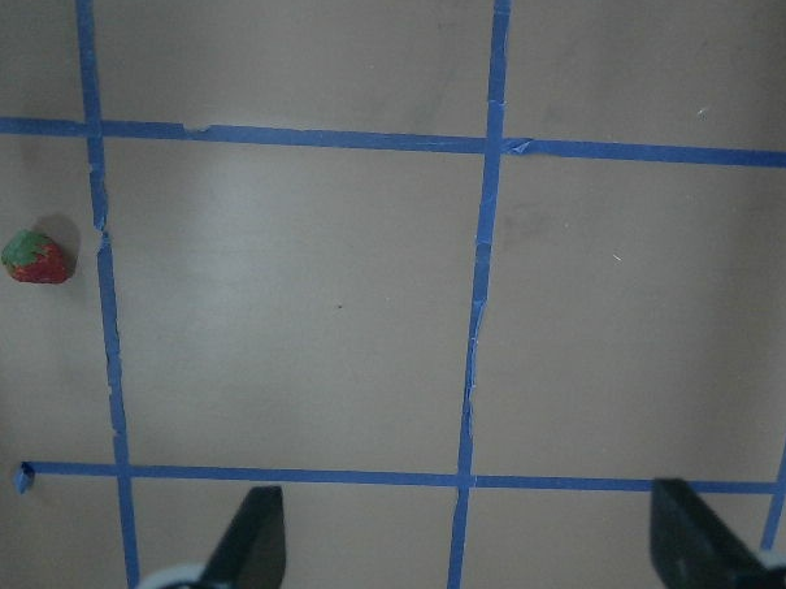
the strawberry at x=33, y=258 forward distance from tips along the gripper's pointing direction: 20 centimetres
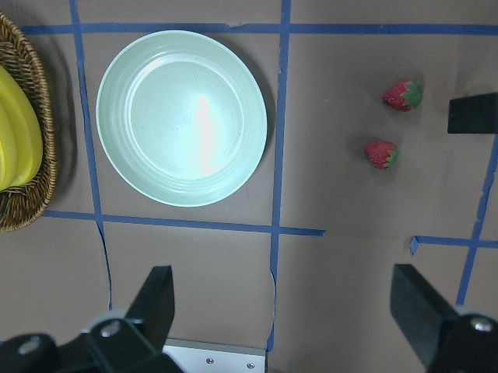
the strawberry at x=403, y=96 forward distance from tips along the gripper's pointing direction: 23 centimetres
